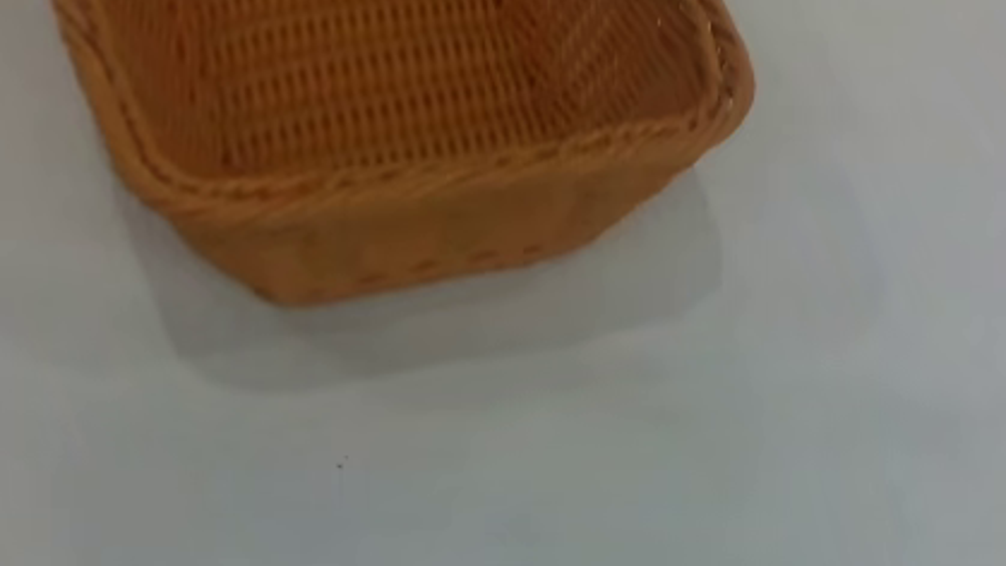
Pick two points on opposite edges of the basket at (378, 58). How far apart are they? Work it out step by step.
Physical size: about 20.2 cm
Opposite edges: (80, 81), (755, 81)
Apparent size = 755 - 80 = 675 px
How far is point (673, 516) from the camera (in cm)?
47.7
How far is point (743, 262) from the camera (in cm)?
52.9
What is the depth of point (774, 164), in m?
0.552
